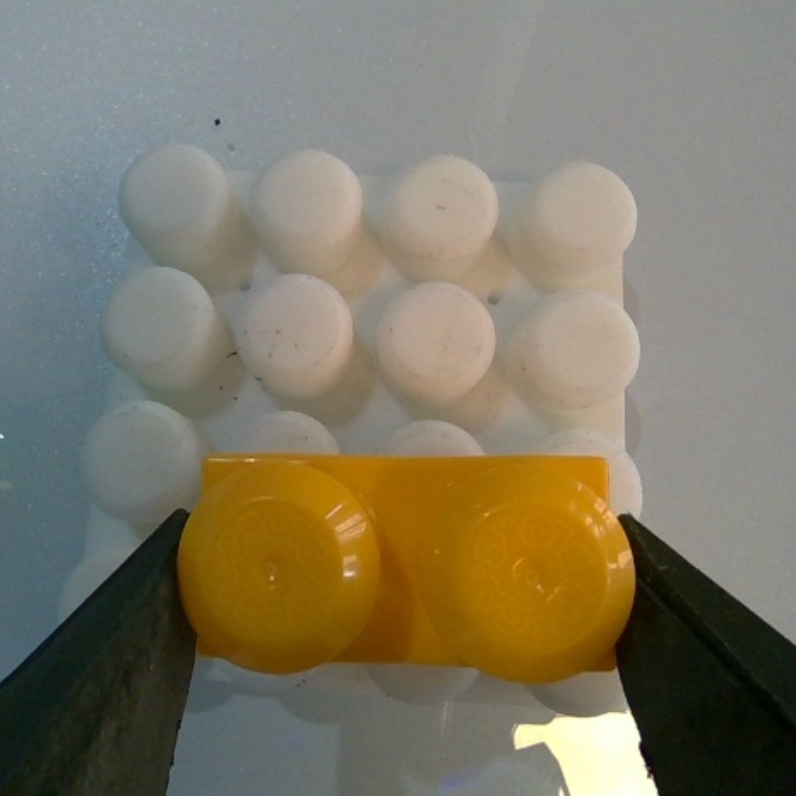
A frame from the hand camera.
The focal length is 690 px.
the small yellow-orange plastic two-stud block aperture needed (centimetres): 2.7
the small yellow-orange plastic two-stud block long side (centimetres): 5.5
